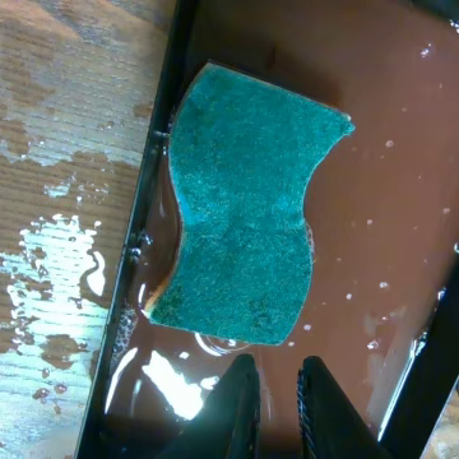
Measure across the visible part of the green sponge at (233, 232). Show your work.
Real size ≈ 11.3 cm
Opposite edges: (206, 333), (274, 86)
Size in pixels = √((274 - 206)² + (333 - 86)²) = 256 px
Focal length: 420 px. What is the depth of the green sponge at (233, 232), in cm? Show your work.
Distance from the camera = focal length · real size / size in pixels = 420 · 11.3 / 256 = 18.5 cm
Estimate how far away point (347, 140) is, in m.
0.208
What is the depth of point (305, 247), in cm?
19.5
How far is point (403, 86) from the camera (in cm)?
20.6
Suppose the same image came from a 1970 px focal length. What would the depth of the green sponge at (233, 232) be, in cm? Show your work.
Distance from the camera = focal length · real size / size in pixels = 1970 · 11.3 / 256 = 87.0 cm
